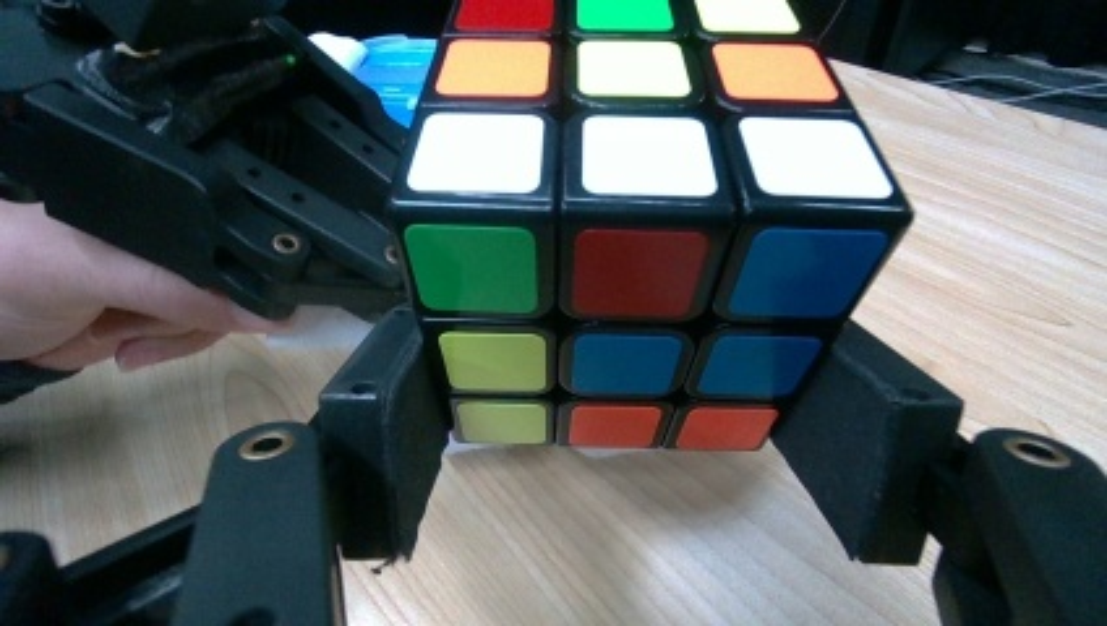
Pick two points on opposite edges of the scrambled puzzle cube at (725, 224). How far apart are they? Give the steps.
Physical size ≈ 5.2 cm
Edge pixels: (392, 224), (907, 224)
Size in pixels = 907 − 392 = 515 px
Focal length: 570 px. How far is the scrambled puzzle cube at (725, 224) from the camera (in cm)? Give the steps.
Depth = focal length × physical size / size in pixels = 570 × 5.2 / 515 = 5.8 cm
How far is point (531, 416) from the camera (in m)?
0.087
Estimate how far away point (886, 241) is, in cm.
5.8
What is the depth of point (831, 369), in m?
0.076
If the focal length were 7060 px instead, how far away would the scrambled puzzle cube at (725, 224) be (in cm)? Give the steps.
Depth = focal length × physical size / size in pixels = 7060 × 5.2 / 515 = 71.3 cm
